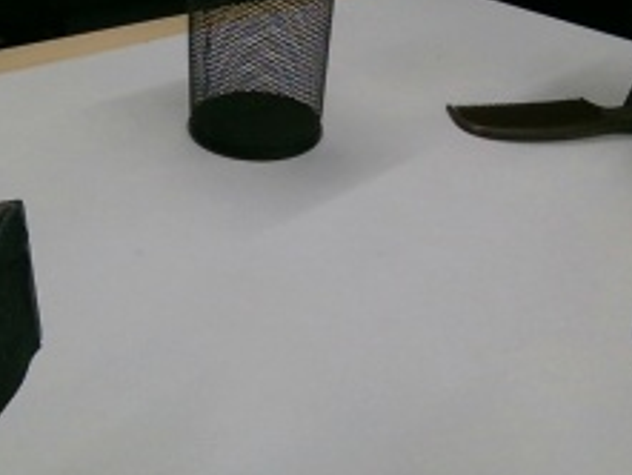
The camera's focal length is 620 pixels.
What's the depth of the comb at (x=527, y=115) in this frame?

About 16.8 inches

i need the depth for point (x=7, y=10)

About 45.4 inches

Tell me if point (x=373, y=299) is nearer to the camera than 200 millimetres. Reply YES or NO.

NO

